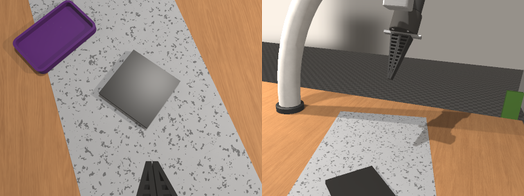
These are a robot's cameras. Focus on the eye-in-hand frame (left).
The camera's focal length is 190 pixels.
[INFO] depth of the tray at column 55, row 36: 382 mm
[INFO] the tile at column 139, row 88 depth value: 352 mm
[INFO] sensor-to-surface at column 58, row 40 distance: 381 mm
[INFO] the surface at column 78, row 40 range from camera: 370 mm
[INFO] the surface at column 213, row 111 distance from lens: 353 mm
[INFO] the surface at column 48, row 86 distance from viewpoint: 362 mm
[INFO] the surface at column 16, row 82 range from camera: 363 mm
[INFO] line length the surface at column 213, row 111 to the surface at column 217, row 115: 9 mm
